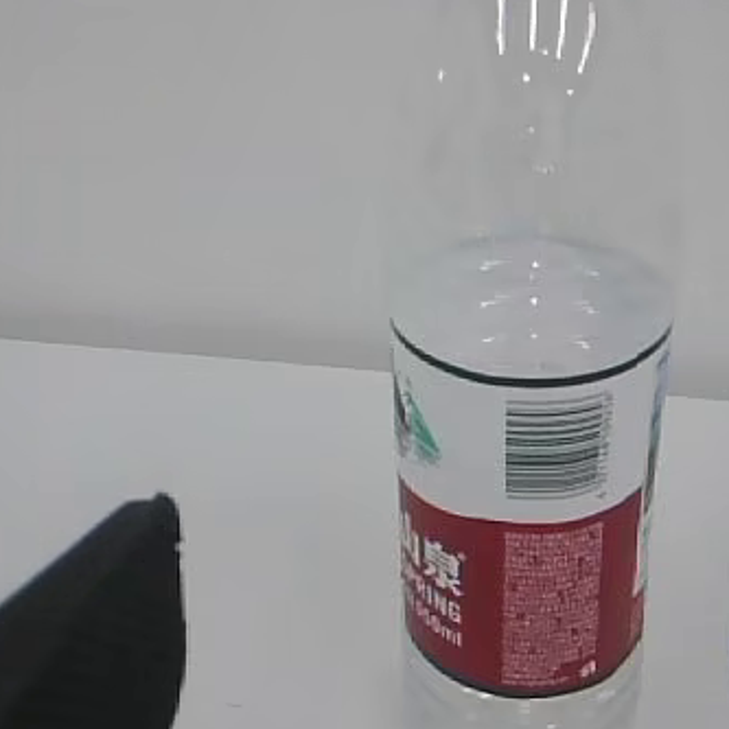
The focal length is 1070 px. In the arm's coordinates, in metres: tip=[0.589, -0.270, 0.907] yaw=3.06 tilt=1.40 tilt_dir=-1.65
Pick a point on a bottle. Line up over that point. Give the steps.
Bottle: pixel (535, 204)
Spot straight below the gripper: below the image
Offset right in the image ≈ 0.017 m
Offset up in the image ≈ 0.097 m
Image right, in the arm's axes = (cos(yaw), sin(yaw)) = (cos(3.06), sin(3.06)) = (-0.997, 0.082)
Image up, in the arm's axes = (-sin(yaw), cos(yaw)) = (-0.082, -0.997)
Move = offset right · image right + offset up · image up = 0.017 · (-0.997, 0.082) + 0.097 · (-0.082, -0.997) = (-0.025, -0.095) m
Target = tip + move = (0.589, -0.270) + (-0.025, -0.095) = (0.564, -0.365) m
Distance to move = √((-0.025)² + (-0.095)²) = 0.098 m
Lined up before the move (within 0.02 m)? 0.098 ≥ 0.02, so no
